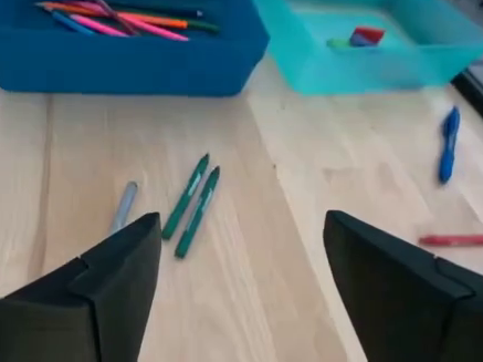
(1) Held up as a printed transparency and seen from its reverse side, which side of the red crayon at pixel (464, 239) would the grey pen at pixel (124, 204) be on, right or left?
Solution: Right.
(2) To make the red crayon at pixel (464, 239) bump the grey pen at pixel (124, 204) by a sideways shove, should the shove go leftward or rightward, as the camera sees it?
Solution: Leftward.
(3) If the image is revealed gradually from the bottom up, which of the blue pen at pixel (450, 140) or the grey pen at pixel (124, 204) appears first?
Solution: The grey pen.
